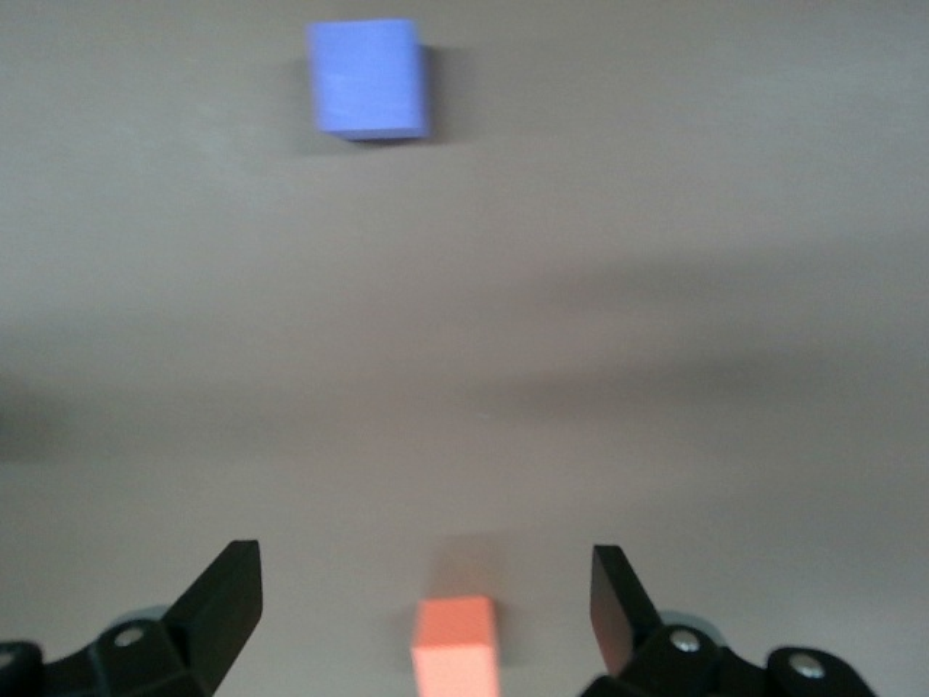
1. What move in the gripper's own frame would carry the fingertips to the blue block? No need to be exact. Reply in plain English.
5 cm left, 21 cm up and 19 cm forward from the fingertips.
